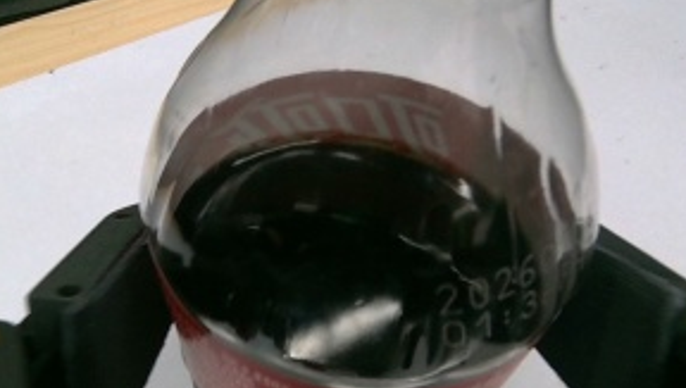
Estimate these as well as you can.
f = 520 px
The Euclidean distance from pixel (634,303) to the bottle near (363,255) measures 0.046 m.
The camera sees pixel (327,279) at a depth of 0.064 m.
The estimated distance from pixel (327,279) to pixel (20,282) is 0.144 m.
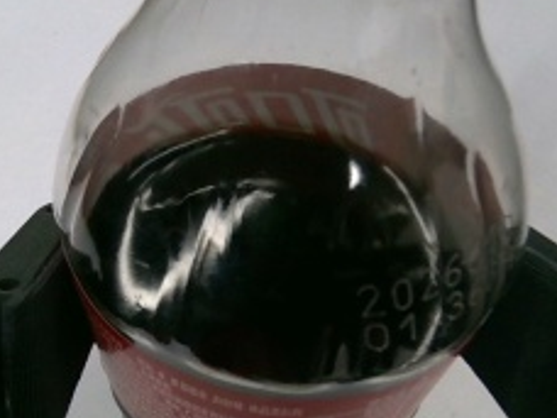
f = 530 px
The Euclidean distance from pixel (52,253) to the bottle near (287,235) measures 0.041 m.
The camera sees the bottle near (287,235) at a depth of 0.063 m.
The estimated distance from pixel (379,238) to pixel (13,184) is 0.226 m.
